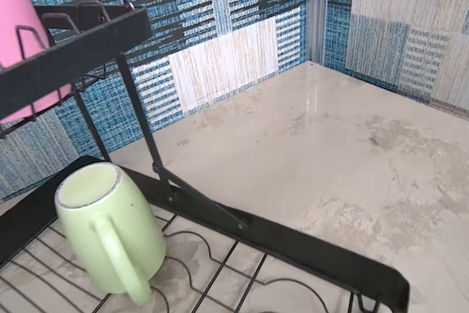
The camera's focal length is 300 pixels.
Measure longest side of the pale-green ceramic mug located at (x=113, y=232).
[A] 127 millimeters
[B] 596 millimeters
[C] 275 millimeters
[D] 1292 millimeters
[A] 127 millimeters
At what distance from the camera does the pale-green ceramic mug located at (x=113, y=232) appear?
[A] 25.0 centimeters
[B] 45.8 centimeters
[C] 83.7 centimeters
[A] 25.0 centimeters
